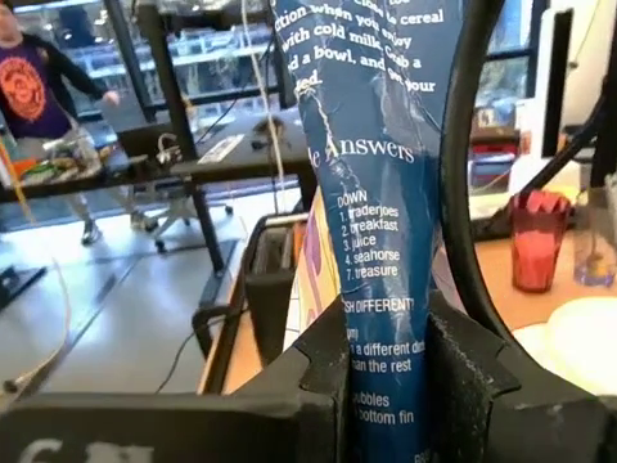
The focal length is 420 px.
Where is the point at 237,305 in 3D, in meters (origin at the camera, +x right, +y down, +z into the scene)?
(-0.128, 0.134, 0.768)

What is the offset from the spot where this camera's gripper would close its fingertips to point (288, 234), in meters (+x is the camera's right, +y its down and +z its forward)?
(-0.051, -0.015, 0.594)

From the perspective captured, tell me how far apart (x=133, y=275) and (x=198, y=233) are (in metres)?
0.613

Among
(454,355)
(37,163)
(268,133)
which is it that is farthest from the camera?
(37,163)

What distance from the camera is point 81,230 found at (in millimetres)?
3708

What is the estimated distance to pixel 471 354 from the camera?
0.225 feet

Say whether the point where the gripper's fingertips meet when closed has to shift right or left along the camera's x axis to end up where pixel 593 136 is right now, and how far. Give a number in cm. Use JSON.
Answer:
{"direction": "right", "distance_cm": 54.9}

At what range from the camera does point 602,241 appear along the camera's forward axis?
0.650 meters

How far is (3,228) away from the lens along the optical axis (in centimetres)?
364.0

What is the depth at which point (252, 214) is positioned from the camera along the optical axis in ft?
10.438

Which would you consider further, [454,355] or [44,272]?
[44,272]

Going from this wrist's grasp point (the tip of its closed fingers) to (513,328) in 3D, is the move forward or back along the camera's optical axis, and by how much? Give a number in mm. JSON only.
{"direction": "forward", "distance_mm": 524}

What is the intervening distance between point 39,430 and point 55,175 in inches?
96.02

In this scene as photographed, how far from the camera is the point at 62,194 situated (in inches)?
80.01

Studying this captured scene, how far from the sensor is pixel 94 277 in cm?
290.8

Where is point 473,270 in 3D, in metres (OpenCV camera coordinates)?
(0.040, 0.009, 0.097)

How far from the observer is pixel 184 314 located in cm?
232.8

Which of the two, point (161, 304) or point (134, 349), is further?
point (161, 304)

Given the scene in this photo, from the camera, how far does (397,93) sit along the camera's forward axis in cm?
9.4

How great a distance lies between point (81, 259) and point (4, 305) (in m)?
0.572

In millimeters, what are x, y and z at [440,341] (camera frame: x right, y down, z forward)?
(25, 21, 77)

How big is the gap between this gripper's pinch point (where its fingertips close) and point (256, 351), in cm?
60.6

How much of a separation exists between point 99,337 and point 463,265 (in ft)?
8.251

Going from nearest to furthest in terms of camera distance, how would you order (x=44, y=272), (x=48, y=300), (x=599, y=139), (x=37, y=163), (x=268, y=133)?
(x=599, y=139)
(x=268, y=133)
(x=37, y=163)
(x=48, y=300)
(x=44, y=272)

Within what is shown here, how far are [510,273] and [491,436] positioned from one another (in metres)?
0.798

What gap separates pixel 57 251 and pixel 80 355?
1.558 meters
